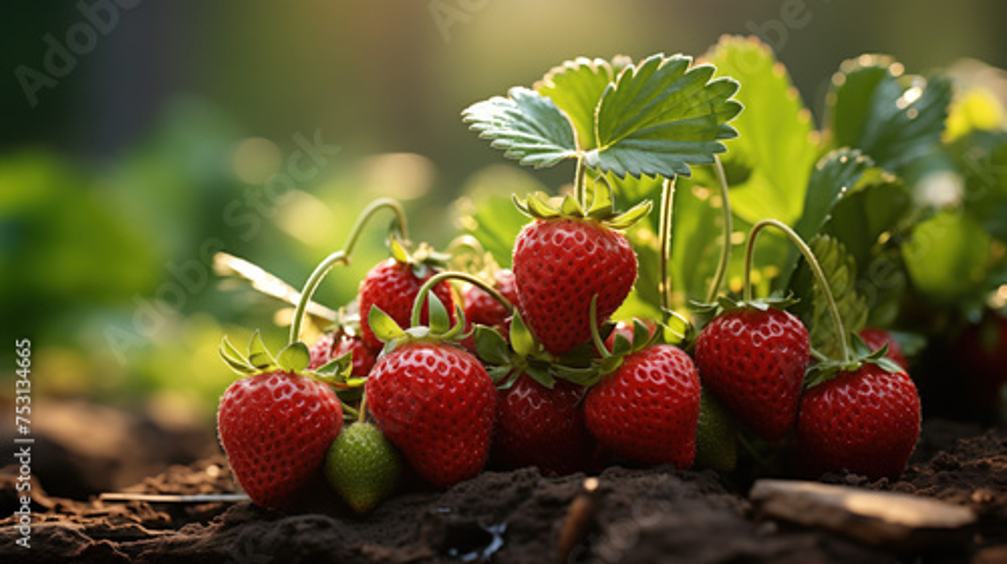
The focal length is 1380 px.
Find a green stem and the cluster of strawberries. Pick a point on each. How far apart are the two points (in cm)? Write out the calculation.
Green stem: pixel (343, 256), depth ≈ 38.7 cm
Cluster of strawberries: pixel (550, 377), depth ≈ 35.6 cm
Gap in the image plane ≈ 6.5 cm
Depth gap = 38.7 - 35.6 = 3.1 cm
Straight-line distance = sqrt(gap in the image plane^2 + depth gap^2) = sqrt(6.5^2 + 3.1^2) = 7.2 cm
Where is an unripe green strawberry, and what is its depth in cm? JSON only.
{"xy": [363, 466], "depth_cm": 34.1}
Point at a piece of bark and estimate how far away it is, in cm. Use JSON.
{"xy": [865, 514], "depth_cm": 28.3}
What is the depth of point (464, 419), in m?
0.341
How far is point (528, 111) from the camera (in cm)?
36.5
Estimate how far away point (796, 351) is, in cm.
35.6
